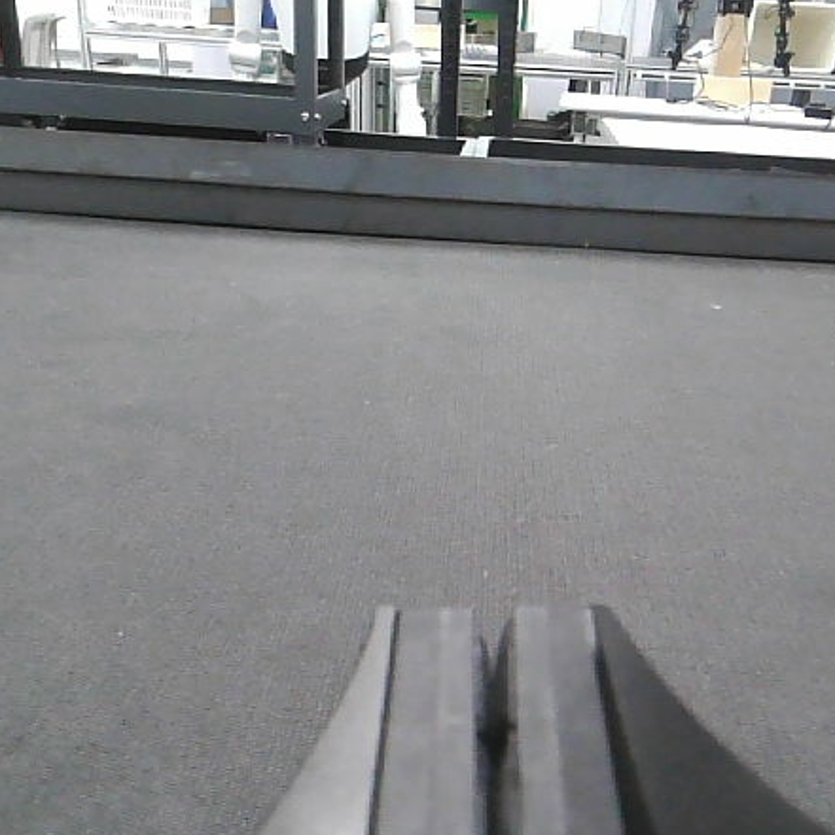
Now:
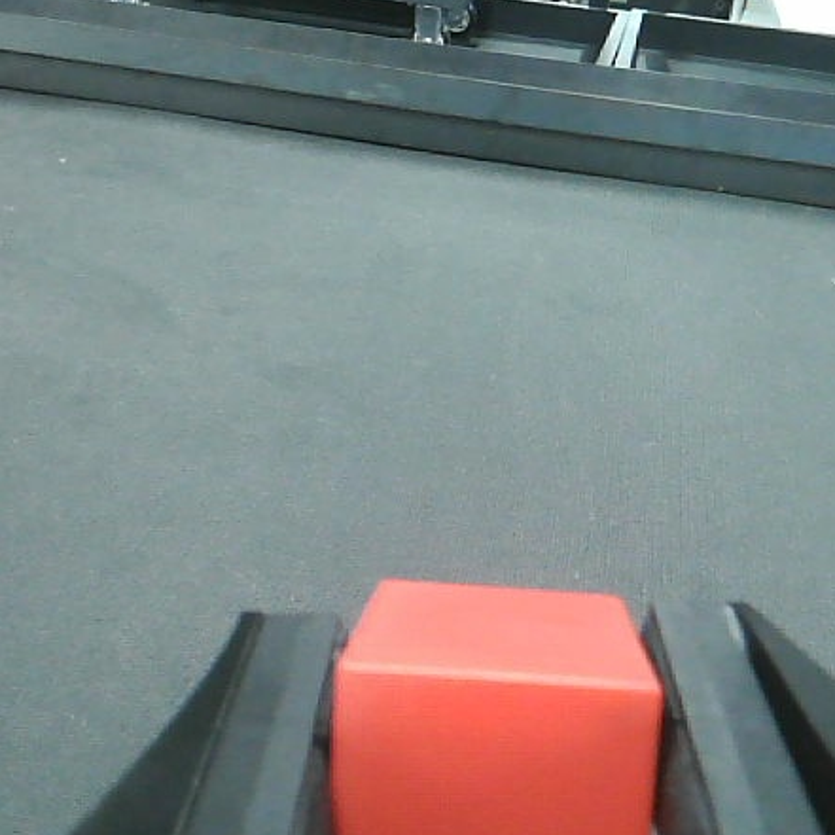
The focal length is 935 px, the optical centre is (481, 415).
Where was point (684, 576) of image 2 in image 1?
[611, 564]
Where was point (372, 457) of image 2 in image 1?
[226, 482]
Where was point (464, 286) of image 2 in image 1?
[329, 330]
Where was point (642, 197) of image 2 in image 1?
[510, 254]
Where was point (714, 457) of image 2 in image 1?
[624, 453]
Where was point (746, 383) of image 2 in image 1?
[645, 390]
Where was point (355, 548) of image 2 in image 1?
[205, 572]
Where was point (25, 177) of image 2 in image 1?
out of view
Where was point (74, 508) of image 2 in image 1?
out of view
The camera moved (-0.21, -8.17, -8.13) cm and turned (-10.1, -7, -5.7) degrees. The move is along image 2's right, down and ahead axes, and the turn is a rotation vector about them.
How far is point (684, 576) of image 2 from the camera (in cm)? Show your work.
Match in image 1: (611, 564)
Lens distortion: small
Corrected for the turn = (611, 564) rotated by (10.1, 7, 5.7) degrees = (720, 418)
Disparity in y = 418 - 576 = -158 px
Pixels from centre = 418 - 415 = 3 px
Depth = (focal length · move down - pixels from centre · move ahead) / disparity = (935 · (-8.17) - 3 · (-8.13)) / (-158) = (-7638.95 - (-24.39)) / (-158) = -7614.56 / (-158) = 48.2 cm
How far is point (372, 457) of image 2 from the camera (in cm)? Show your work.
Match in image 1: (226, 482)
Lens distortion: small
Corrected for the turn = (226, 482) rotated by (10.1, 7, 5.7) degrees = (347, 298)
Disparity in y = 298 - 457 = -159 px
Pixels from centre = 298 - 415 = -117 px
Depth = (focal length · move down - pixels from centre · move ahead) / disparity = (935 · (-8.17) - (-117) · (-8.13)) / (-159) = (-7638.95 - 951.21) / (-159) = -8590.16 / (-159) = 54.0 cm
